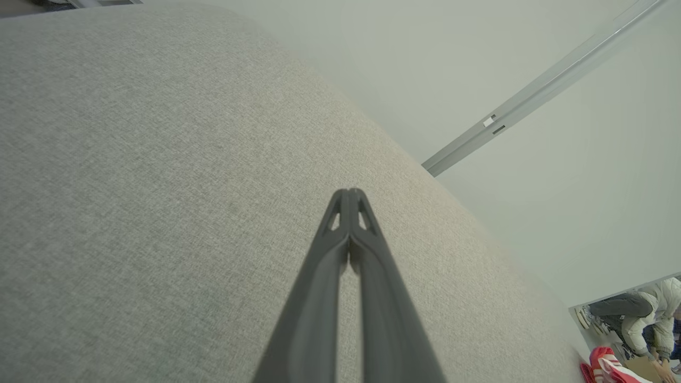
Using depth, how far is the spot at column 222, row 229 from the spot at column 435, row 191?
36.0 centimetres
How far is the spot at column 435, row 191 from where the picture was taken?
43.9 centimetres
What's the camera depth reading for the spot at column 134, row 32?
22.8 centimetres
dist the spot at column 134, row 32 to the spot at column 182, row 308?
24.9 centimetres
Tell me the distance between the spot at column 576, row 255 and the spot at column 532, row 88.
70.6 centimetres
what is the distance from camera to the spot at column 369, row 46 minus the distance to the spot at column 182, row 308
50.9 centimetres
The spot at column 532, row 88 is how far from the camera?
62.3 centimetres
What's the distance from my viewpoint to the spot at column 222, row 229?
17.0 centimetres
